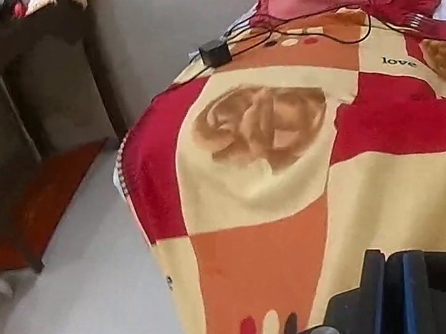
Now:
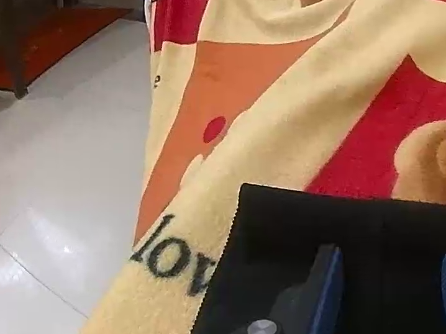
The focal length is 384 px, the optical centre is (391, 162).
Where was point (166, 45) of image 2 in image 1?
[160, 243]
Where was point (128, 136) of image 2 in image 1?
[158, 281]
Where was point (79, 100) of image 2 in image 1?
[95, 258]
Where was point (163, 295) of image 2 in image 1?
out of view
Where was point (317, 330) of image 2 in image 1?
on the gripper
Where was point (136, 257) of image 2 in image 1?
out of view
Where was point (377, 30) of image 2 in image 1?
hidden
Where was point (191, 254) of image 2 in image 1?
out of view
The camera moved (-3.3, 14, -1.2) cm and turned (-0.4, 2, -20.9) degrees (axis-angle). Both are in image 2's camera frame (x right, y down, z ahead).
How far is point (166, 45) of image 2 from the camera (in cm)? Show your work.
Same point in image 1: (160, 243)
Lens distortion: too large to triangulate
Depth by eye ≈ 42.7 cm
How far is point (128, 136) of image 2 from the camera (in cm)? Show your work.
Same point in image 1: (158, 281)
Lens distortion: too large to triangulate
Depth by eye ≈ 89.4 cm
